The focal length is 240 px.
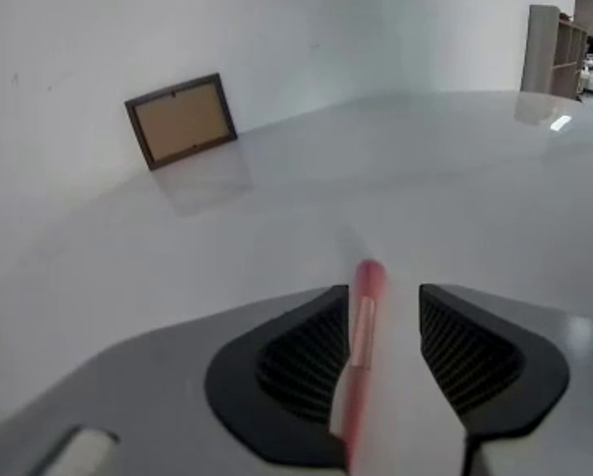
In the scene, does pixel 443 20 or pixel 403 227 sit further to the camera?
pixel 443 20

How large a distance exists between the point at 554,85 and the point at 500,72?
0.459m

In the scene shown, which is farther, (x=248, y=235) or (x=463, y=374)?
(x=248, y=235)

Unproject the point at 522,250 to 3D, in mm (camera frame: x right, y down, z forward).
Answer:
(178, 22, 150)

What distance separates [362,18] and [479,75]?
0.521m

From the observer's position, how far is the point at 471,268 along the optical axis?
159 mm

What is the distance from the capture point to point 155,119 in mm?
377

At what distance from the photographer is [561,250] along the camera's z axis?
5.23 inches

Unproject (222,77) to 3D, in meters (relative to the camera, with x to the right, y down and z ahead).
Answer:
(-0.145, -0.262, 0.380)

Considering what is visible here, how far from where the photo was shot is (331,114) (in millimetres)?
435

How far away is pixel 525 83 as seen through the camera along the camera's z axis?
0.611 metres

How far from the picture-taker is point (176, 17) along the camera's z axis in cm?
29.7

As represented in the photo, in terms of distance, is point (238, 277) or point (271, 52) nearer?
point (238, 277)

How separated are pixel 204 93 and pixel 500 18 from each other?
3.178ft

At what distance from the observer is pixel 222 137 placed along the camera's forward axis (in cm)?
43.0

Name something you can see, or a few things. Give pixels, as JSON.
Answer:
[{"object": "stick", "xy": [359, 328]}]

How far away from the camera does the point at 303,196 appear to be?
273 mm

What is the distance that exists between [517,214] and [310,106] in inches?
16.81
